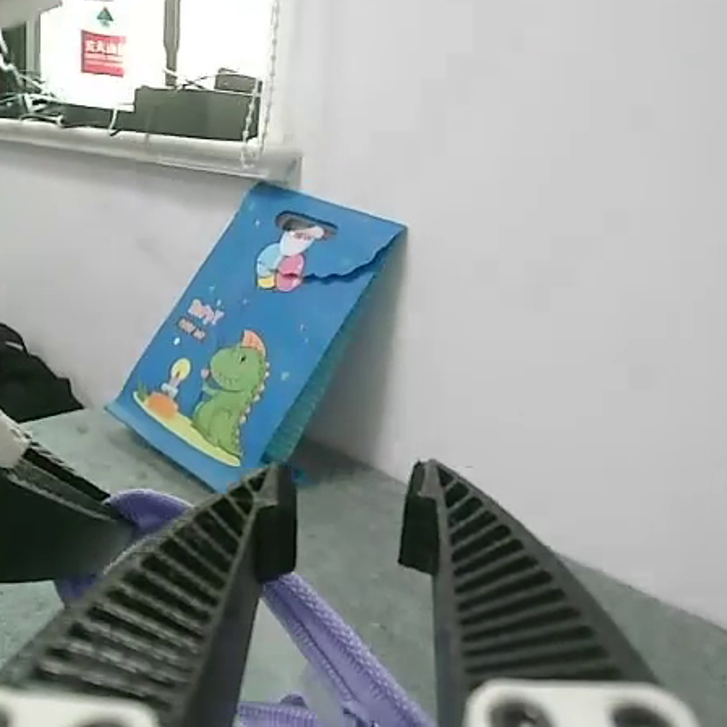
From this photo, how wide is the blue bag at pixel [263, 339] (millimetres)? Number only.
251
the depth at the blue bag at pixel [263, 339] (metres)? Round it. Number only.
0.59
